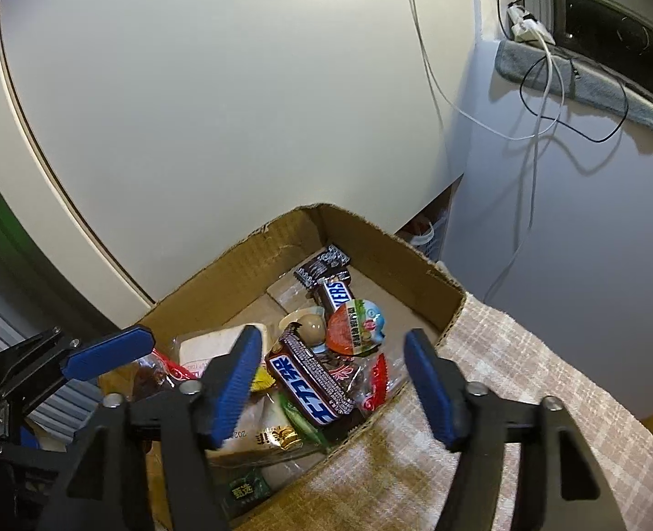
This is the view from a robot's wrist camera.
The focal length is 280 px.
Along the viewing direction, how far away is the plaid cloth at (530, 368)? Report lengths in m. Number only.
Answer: 0.177
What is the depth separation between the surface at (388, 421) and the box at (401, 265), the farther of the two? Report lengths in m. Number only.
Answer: 0.037
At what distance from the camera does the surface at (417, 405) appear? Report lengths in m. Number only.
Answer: 0.185
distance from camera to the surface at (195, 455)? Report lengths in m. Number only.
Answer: 0.050
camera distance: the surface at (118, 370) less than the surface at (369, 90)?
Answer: yes
